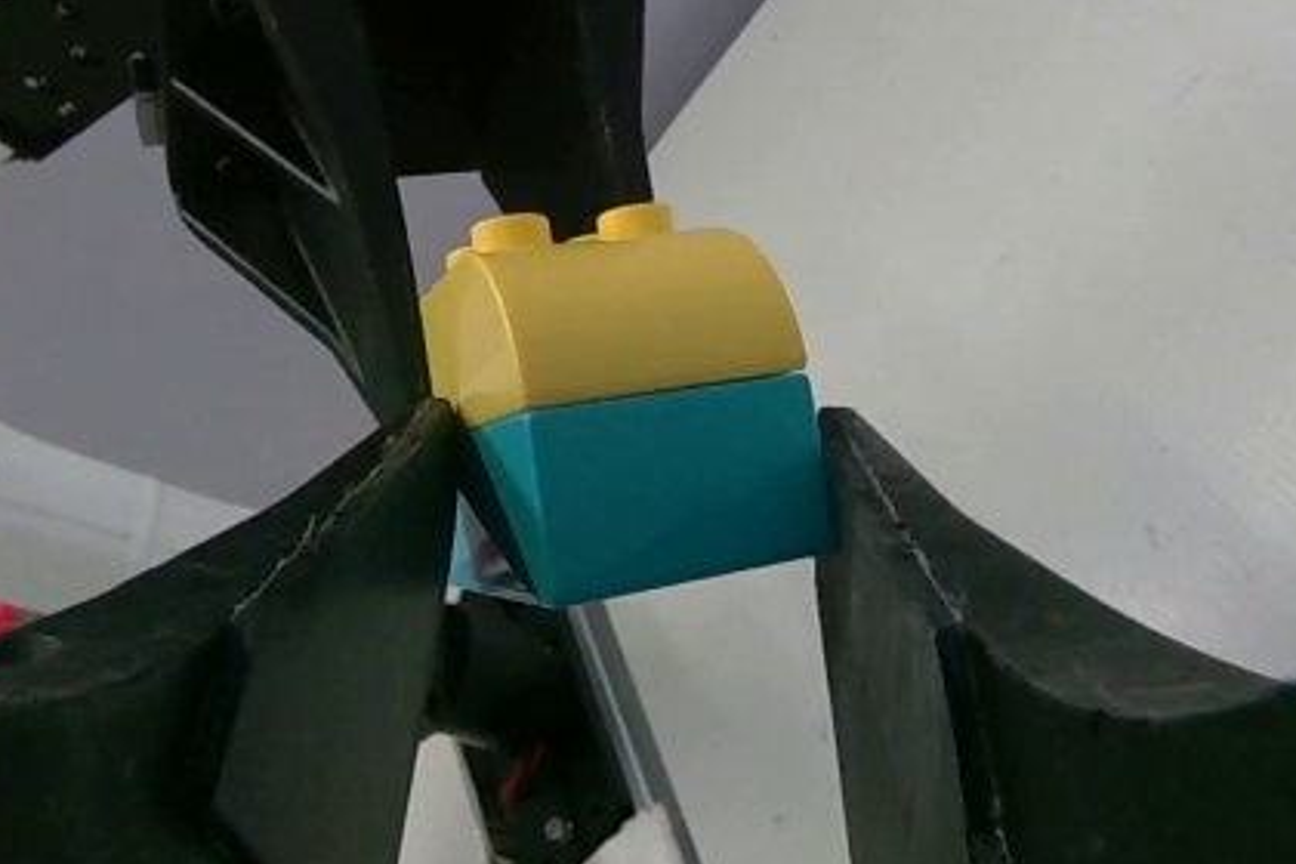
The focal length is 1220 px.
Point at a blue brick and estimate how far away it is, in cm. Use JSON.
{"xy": [698, 482], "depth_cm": 12.3}
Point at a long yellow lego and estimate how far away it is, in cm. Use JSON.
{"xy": [637, 307], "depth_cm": 12.7}
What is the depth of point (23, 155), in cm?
30.8
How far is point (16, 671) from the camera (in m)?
0.07
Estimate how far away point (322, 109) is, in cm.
16.5
